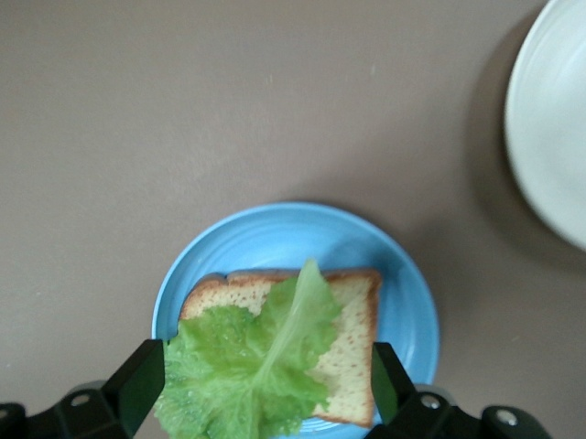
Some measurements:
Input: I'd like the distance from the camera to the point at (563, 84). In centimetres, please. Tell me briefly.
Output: Somewhere near 21.7 cm.
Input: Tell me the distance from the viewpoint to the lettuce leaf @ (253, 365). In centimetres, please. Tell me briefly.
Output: 21.8 cm, roughly.
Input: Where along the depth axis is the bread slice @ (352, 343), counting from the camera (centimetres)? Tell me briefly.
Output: About 23.8 cm from the camera.
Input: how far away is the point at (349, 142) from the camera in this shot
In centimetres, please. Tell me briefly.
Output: 24.2 cm or so.
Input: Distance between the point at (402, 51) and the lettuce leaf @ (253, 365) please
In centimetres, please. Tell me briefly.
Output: The distance is about 22.3 cm.
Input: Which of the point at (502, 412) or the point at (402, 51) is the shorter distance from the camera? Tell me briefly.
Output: It looks like the point at (502, 412) is nearer.
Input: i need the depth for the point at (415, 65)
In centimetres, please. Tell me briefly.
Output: 23.2 cm or so.
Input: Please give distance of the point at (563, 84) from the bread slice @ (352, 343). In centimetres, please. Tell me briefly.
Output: Estimated: 21.1 cm.
